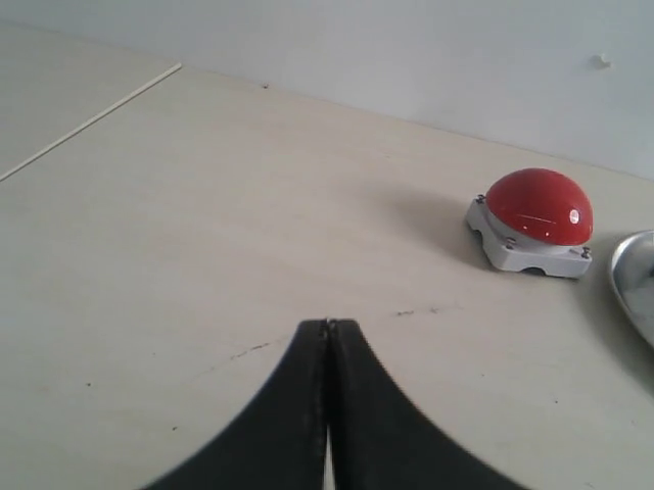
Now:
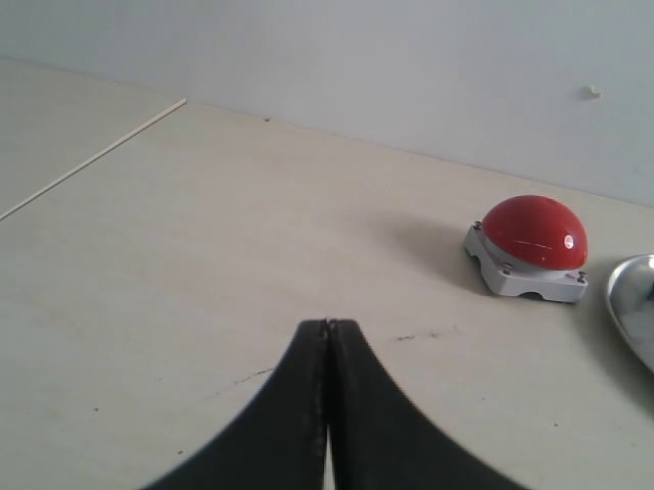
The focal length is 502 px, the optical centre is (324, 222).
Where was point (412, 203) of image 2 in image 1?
[414, 175]
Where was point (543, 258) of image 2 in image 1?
[547, 233]
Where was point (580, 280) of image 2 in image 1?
[584, 255]
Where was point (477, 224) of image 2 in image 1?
[480, 197]
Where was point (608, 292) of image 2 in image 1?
[612, 268]
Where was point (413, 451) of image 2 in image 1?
on the gripper
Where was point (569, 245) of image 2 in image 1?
[574, 220]
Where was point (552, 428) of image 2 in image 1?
[551, 405]
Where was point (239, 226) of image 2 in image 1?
[236, 197]
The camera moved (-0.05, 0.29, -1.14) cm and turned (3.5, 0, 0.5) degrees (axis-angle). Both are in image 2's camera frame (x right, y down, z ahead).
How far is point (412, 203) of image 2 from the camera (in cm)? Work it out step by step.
Match in image 1: (414, 175)
Lens distortion: small
With the camera's turn undone = (414, 175) rotated by (-3.5, 0, -0.5) degrees = (413, 205)
Shift in y = 205 - 203 = 2 px, too small to triangulate
Estimated depth: about 57.9 cm
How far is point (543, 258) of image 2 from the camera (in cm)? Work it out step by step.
Match in image 1: (547, 233)
Lens distortion: small
With the camera's turn undone = (547, 233) rotated by (-3.5, 0, -0.5) degrees = (548, 262)
Shift in x = 548 - 543 = 5 px, too small to triangulate
Estimated depth: about 43.1 cm
